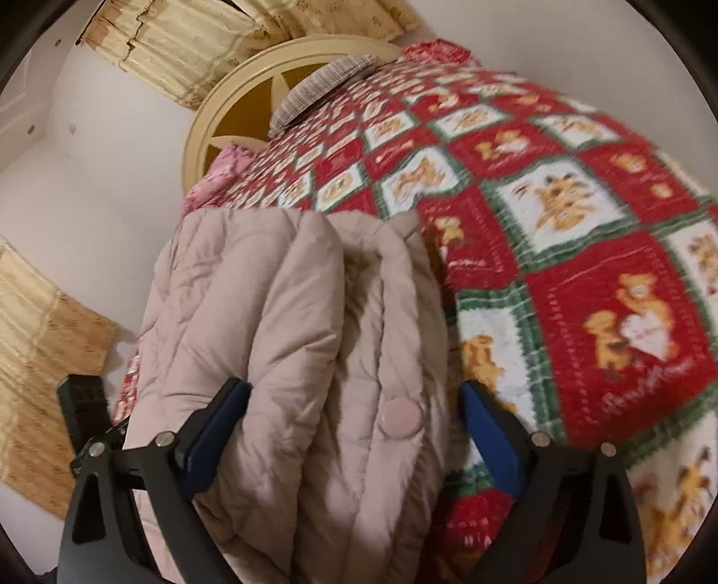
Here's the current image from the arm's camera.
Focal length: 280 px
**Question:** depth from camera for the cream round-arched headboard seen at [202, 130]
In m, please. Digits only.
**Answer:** 1.340

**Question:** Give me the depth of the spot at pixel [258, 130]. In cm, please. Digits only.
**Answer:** 140.2

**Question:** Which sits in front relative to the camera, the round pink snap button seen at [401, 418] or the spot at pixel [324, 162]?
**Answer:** round pink snap button seen at [401, 418]

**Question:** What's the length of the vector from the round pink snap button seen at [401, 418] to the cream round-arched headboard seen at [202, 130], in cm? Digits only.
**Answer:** 199.5

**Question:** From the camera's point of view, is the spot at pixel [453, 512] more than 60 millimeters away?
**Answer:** Yep

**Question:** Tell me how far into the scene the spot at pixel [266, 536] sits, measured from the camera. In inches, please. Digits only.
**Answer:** 2.7

